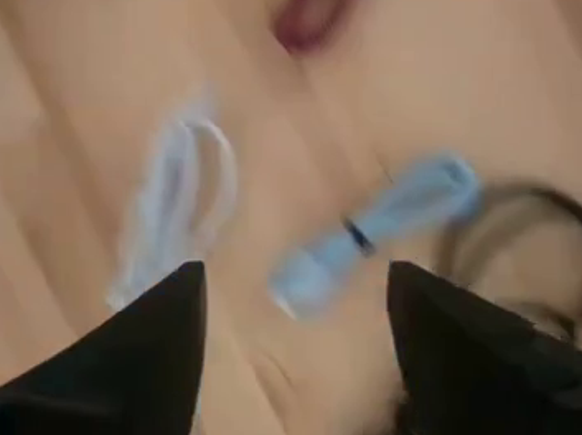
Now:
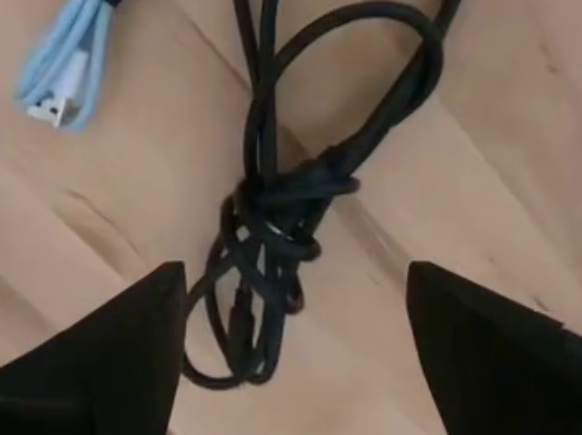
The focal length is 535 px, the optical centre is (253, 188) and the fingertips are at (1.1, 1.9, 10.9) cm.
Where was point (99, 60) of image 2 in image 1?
[335, 280]
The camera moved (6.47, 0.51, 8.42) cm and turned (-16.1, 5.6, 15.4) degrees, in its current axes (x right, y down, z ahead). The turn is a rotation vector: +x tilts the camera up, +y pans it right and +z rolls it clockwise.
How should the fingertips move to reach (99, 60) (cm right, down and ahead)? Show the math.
Match in image 1: (335, 280)
Lens distortion: small
With the camera's turn undone = (335, 280) rotated by (16.1, -5.6, -15.4) degrees = (283, 112)
Disparity in x = 283 − 99 = 184 px
Pixels from centre = 283 − 253 = 30 px
Depth = (focal length × move right − pixels from centre × move ahead) / disparity = (535 × 6.47 − 30 × 8.42) / 184 = (3461.45 − 252.6) / 184 = 3208.85 / 184 = 17.4 cm
Right of the camera = (x − centre x) × depth / focal length = (99 − 253) × 17.4 / 535 = -5.0 cm
Down from the camera = (y − centre y) × depth / focal length = (60 − 188) × 17.4 / 535 = -4.2 cm
Offset = (right, down, depth) − fingertips = (-5.0, -4.2, 17.4) − (1.1, 1.9, 10.9) = (-6.1, -6.1, 6.5) cm
Is that point where the fingertips would close? no
